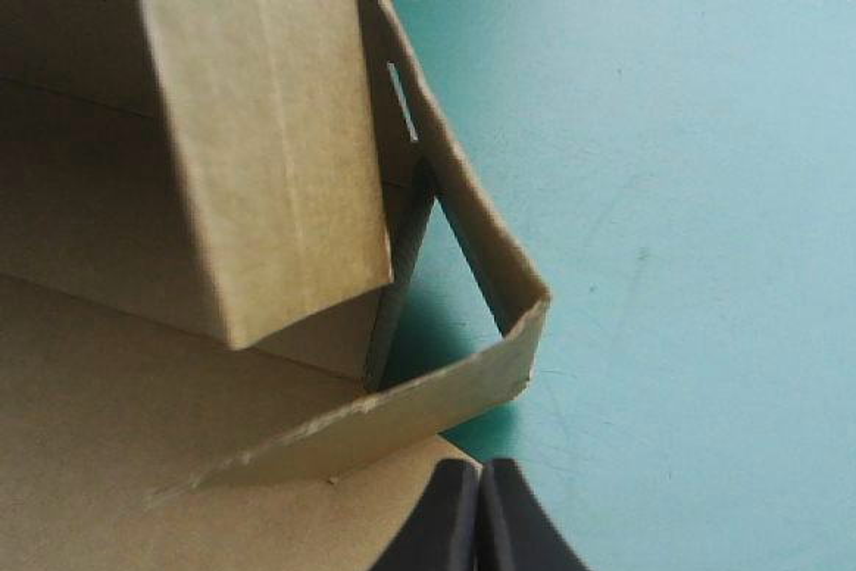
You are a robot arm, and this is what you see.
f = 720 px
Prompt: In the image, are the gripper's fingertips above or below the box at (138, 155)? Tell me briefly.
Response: In the image, the gripper's fingertips are below the box at (138, 155).

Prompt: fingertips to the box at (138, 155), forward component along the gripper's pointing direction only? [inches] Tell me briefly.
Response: 12.1 inches more.

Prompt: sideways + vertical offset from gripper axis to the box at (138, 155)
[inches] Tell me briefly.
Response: The offset is 7.3 inches left and 0.6 inches up.

